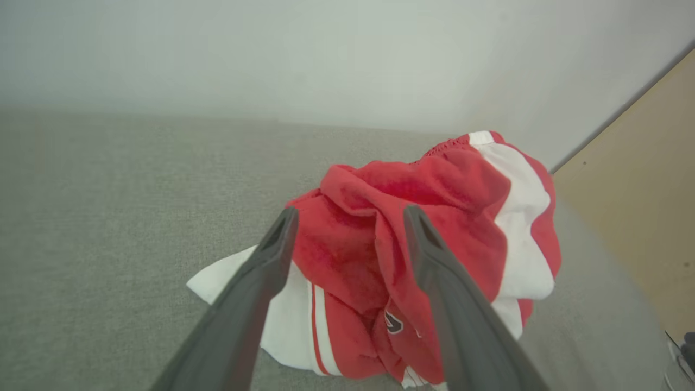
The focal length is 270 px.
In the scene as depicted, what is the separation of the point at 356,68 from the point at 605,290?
0.549 m

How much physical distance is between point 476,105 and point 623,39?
45.3 centimetres

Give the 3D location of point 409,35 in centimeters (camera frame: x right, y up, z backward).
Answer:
(11.6, 32.3, -48.5)

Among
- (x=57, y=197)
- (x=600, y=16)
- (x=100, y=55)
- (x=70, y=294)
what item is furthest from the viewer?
(x=600, y=16)

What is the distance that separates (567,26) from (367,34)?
1.736 feet

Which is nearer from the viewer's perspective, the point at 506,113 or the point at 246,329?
the point at 246,329

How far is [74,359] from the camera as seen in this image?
140 millimetres

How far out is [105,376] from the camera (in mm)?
140

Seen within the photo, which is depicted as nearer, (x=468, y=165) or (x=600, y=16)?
(x=468, y=165)

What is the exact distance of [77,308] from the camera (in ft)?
0.504

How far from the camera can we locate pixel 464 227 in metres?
0.153

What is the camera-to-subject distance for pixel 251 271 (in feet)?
0.256

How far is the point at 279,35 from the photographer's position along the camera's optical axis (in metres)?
0.408

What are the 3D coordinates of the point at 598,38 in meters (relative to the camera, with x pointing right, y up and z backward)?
(0.657, 0.444, -0.649)

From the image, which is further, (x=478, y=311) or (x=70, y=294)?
(x=70, y=294)

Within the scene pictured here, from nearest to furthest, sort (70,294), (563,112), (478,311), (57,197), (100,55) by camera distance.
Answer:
1. (478,311)
2. (70,294)
3. (57,197)
4. (100,55)
5. (563,112)

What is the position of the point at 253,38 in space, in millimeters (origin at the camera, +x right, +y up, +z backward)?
(-144, 261, -398)

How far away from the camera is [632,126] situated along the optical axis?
69.8 centimetres

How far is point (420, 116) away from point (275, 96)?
14.14 inches

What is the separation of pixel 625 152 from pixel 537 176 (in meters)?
0.880

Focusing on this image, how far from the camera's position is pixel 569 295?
33.3 cm

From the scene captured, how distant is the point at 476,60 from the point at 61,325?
2.471 feet

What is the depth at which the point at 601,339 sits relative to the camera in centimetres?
31.0
